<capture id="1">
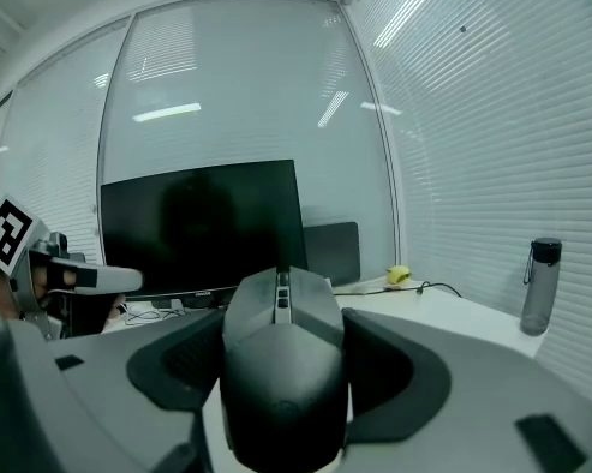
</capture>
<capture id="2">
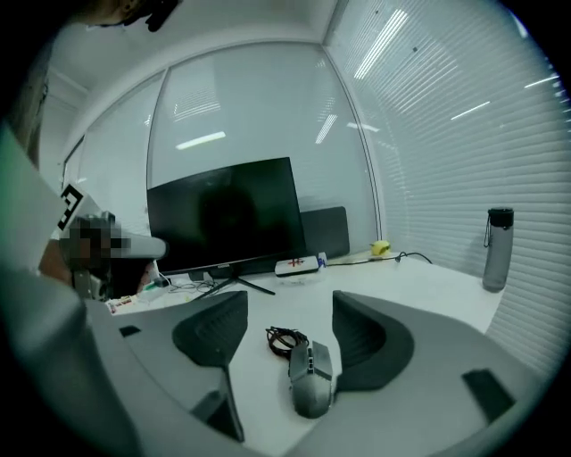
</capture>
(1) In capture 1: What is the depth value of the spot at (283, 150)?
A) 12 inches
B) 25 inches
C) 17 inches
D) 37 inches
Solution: B) 25 inches
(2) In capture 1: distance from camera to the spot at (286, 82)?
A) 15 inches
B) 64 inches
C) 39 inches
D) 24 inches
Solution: D) 24 inches
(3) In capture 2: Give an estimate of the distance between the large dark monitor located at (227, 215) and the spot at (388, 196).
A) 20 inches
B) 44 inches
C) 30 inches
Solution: C) 30 inches
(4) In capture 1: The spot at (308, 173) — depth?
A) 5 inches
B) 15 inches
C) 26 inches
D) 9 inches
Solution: C) 26 inches
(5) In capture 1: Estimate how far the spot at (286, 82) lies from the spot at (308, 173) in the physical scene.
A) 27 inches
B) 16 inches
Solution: B) 16 inches
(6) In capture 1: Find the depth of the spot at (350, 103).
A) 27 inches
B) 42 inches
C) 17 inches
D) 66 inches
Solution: A) 27 inches
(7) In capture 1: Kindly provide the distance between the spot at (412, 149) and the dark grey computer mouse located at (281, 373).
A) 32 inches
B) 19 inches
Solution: A) 32 inches
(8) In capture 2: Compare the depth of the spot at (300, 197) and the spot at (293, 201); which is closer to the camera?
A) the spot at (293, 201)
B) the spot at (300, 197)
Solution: A) the spot at (293, 201)
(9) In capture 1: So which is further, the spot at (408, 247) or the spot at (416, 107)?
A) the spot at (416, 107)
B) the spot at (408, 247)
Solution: B) the spot at (408, 247)
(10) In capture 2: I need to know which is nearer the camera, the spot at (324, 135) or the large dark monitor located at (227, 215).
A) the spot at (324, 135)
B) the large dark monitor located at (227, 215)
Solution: B) the large dark monitor located at (227, 215)
